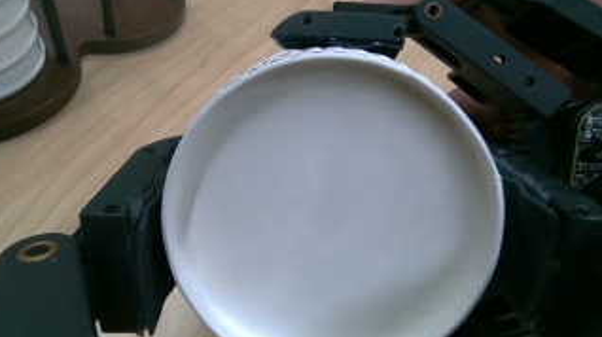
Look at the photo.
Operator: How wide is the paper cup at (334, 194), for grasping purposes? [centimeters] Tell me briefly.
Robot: Maybe 6.2cm.
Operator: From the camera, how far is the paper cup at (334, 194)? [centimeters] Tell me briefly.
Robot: Looks like 8.0cm.
